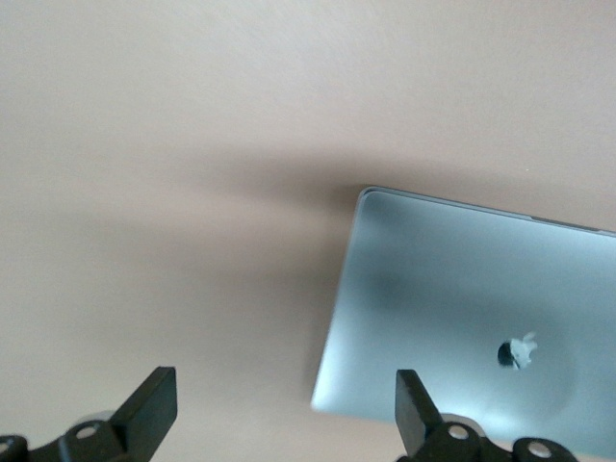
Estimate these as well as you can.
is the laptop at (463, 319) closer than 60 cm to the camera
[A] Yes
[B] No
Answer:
A
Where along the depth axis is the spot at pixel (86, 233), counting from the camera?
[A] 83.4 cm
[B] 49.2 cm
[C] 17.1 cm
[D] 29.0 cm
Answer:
D
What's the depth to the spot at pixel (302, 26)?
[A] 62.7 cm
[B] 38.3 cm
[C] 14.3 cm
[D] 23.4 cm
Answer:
D
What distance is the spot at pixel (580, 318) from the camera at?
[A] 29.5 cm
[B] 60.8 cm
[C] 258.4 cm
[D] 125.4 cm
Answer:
A
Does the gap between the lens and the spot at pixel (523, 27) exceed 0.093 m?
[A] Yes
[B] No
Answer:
A
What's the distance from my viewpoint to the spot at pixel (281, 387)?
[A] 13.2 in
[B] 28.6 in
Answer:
A
